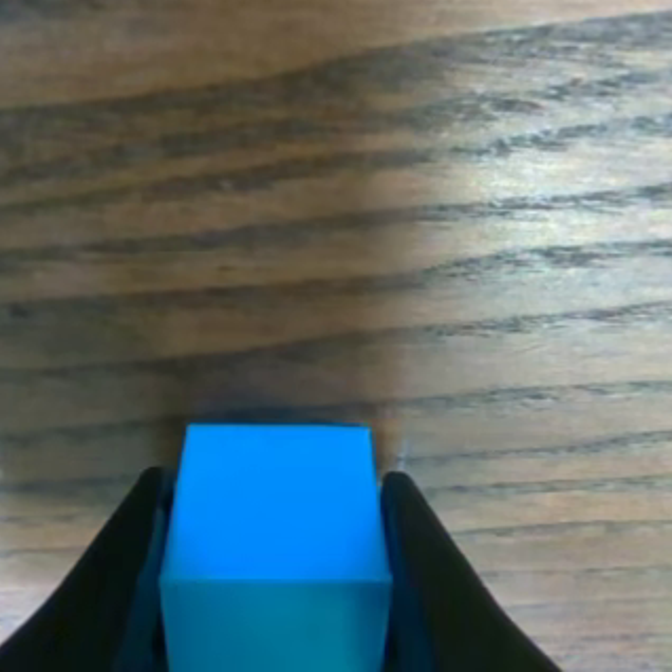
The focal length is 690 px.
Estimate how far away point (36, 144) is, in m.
0.078
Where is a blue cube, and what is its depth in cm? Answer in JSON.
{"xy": [277, 577], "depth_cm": 7.3}
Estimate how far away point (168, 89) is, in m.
0.075
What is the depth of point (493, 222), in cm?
8.2
